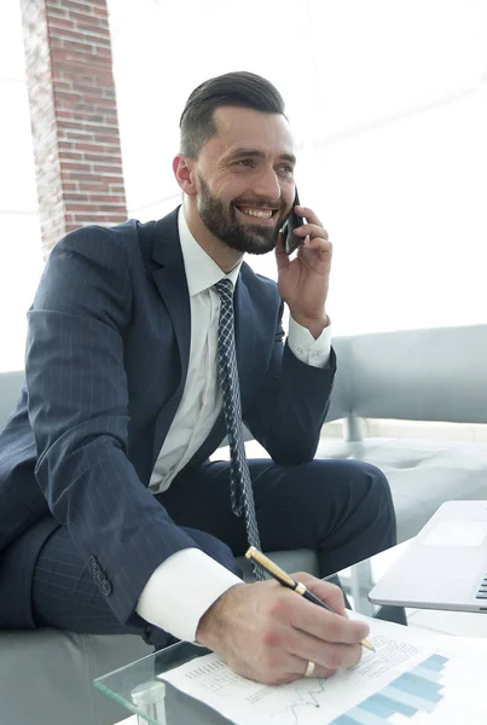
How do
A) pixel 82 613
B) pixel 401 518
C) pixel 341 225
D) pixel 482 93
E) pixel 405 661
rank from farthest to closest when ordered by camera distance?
pixel 341 225 > pixel 482 93 > pixel 401 518 > pixel 82 613 > pixel 405 661

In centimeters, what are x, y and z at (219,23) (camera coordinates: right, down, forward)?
(-22, -306, 591)

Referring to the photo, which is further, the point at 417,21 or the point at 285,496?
the point at 417,21

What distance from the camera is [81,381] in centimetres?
100

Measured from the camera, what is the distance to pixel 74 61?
13.6 ft

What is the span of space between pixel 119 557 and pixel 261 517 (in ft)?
2.30

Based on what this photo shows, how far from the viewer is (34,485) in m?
1.18

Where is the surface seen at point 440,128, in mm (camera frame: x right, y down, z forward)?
(1371, -1627, 4555)

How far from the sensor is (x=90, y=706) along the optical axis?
1.21 m

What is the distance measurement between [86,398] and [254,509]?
57cm

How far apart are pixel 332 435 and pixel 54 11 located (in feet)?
10.3

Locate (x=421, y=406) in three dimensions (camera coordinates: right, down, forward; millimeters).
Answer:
(700, 174, 2580)

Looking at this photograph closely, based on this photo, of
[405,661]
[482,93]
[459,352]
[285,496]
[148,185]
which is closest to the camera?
[405,661]

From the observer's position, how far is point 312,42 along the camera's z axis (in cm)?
525

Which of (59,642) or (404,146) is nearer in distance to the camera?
(59,642)

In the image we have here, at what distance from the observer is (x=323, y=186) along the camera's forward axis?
5.53 m

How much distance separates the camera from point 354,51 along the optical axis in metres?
4.94

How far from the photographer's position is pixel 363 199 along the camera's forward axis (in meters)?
5.16

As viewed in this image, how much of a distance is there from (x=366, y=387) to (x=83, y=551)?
1.99m

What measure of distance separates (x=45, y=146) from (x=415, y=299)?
2803mm

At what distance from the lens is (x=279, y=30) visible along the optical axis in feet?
17.7

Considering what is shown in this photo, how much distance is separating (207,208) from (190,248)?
0.38ft
